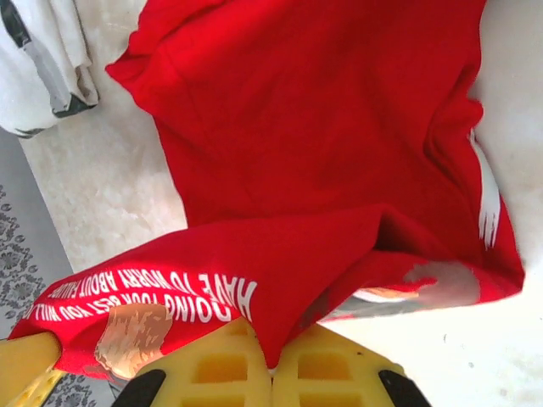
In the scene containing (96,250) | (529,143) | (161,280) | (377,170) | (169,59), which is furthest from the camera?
(96,250)

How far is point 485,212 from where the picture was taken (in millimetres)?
159

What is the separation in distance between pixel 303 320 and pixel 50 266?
2.295ft

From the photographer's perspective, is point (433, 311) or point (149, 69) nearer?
point (433, 311)

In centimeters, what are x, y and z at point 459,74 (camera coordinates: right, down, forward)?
(8.3, -5.9, 14.7)

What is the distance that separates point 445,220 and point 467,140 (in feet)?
0.132

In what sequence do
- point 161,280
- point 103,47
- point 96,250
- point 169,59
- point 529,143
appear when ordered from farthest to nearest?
point 96,250
point 103,47
point 169,59
point 529,143
point 161,280

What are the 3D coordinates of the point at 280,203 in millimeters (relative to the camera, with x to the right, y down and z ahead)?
(6, -2, 225)

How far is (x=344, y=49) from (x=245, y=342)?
0.158 meters

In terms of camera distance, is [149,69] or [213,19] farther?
[149,69]

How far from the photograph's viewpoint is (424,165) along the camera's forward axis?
6.50 inches

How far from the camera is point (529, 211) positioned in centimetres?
15.5

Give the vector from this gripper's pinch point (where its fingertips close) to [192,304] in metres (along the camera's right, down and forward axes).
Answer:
(-0.027, -0.003, 0.018)

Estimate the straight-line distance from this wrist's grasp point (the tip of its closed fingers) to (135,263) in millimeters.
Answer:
57

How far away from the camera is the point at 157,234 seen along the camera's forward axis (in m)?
0.369

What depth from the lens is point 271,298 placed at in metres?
0.079

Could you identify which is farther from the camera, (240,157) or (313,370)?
(240,157)

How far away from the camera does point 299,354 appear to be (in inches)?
2.75

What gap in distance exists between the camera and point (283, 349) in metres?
0.071

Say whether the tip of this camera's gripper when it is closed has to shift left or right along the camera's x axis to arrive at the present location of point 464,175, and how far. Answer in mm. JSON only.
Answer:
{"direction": "right", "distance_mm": 91}

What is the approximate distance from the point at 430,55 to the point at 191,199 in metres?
0.192

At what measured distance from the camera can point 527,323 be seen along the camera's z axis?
171 mm

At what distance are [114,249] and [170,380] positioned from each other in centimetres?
44.1

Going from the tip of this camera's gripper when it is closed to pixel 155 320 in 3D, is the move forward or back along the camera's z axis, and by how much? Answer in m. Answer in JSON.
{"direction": "forward", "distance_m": 0.033}

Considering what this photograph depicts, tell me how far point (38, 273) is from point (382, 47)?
0.690m

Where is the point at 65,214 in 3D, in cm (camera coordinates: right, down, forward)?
(-32.7, 1.1, 52.5)

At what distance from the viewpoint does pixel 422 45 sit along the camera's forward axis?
0.152 m
